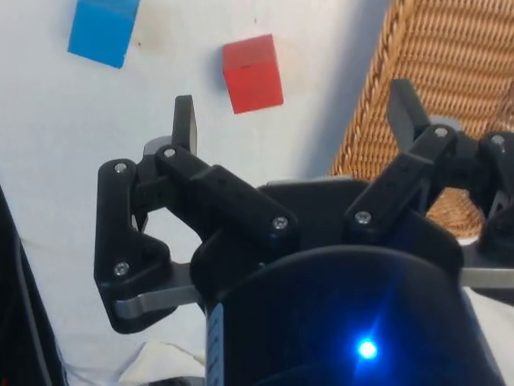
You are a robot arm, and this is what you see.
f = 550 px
Prompt: The arm sets a ruler down so it separates the blue cube @ (106,12) from the red cube @ (250,59). Which side of the ruler is the red cube @ (250,59) on in the image, right or left?
Response: right

Prompt: If someone behind the camera can't find the blue cube @ (106,12), should I say check to the left or right of the red cube @ (250,59)?
Response: left

